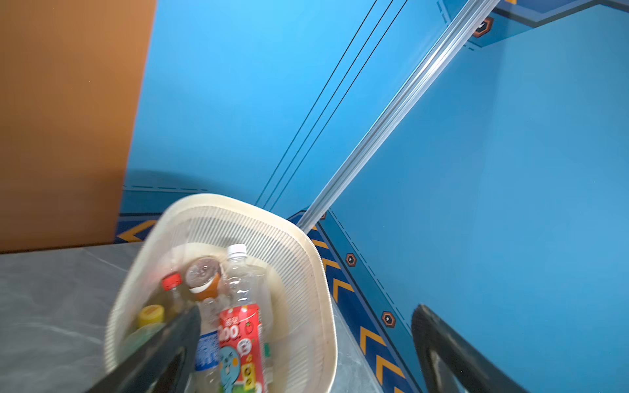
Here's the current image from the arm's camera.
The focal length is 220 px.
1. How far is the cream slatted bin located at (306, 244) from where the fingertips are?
It measures 0.301 m.
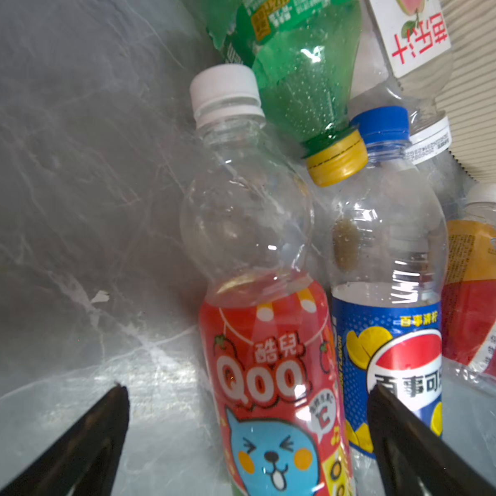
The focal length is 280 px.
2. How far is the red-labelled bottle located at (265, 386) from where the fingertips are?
It measures 0.015 m.
